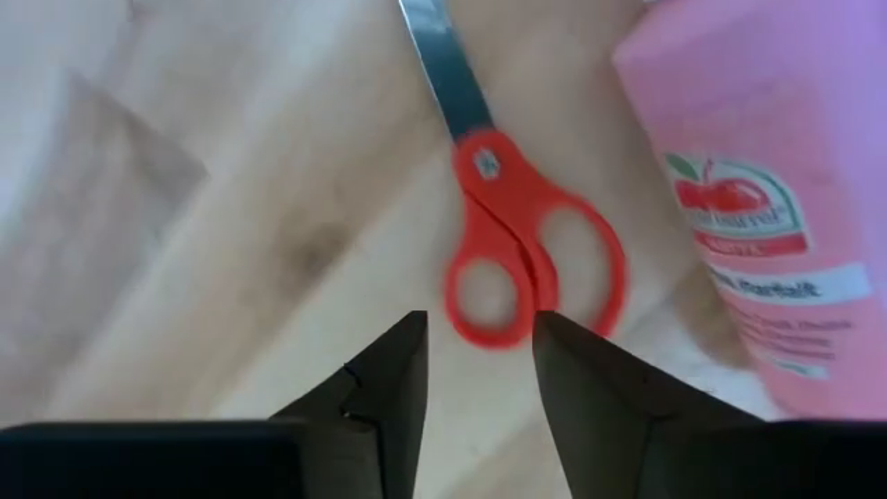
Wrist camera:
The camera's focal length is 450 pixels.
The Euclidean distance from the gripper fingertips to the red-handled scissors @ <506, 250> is 0.03 metres.
